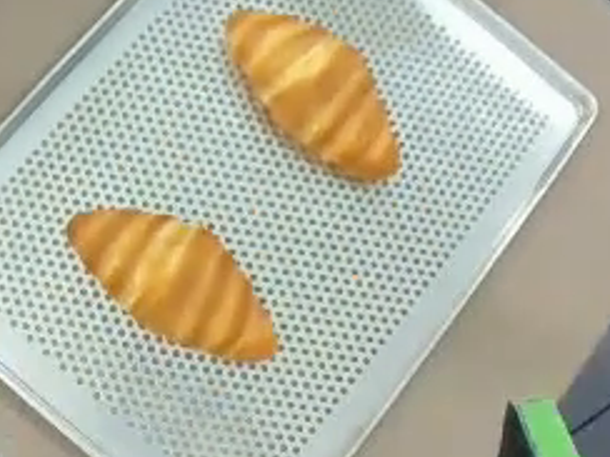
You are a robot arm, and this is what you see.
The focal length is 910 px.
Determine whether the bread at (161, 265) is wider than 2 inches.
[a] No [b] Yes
[b]
